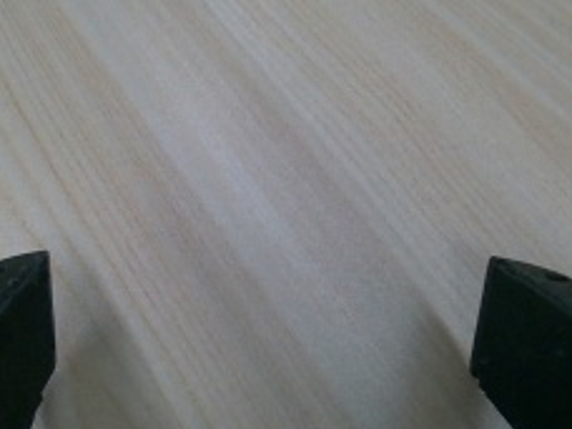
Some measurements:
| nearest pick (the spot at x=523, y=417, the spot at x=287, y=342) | the spot at x=523, y=417 |
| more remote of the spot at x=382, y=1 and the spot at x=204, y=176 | the spot at x=382, y=1 |
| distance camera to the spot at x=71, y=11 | 138 millimetres |
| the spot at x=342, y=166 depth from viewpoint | 128 millimetres |
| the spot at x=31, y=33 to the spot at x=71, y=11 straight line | 12 millimetres |
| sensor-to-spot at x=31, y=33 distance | 134 millimetres |
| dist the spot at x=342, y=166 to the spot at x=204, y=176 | 31 millimetres |
